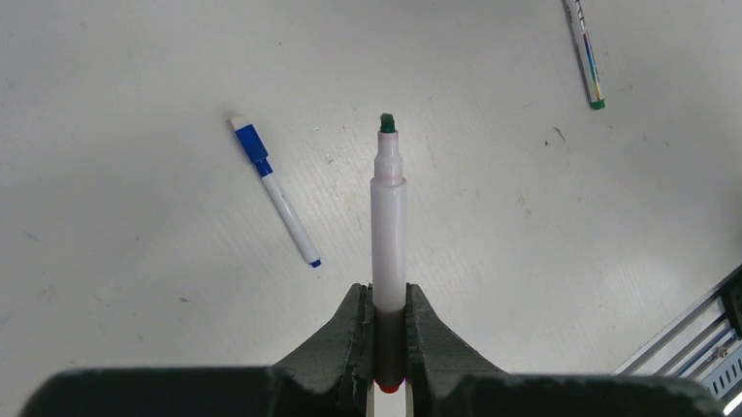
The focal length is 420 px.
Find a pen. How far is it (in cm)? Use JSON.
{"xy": [243, 128], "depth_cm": 26.7}
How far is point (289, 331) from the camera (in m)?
0.300
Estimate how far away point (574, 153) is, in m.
0.365
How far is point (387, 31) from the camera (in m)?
0.300
